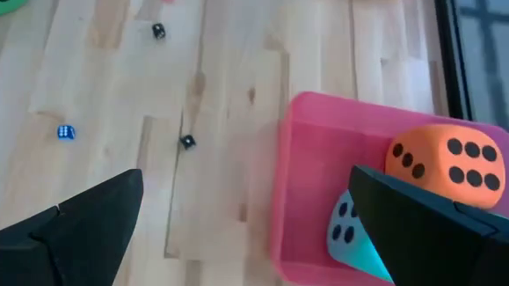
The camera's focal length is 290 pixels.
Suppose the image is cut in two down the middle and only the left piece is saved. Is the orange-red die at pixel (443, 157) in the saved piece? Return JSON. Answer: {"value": "no"}
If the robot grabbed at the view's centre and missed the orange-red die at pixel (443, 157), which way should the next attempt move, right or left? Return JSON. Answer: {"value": "right"}
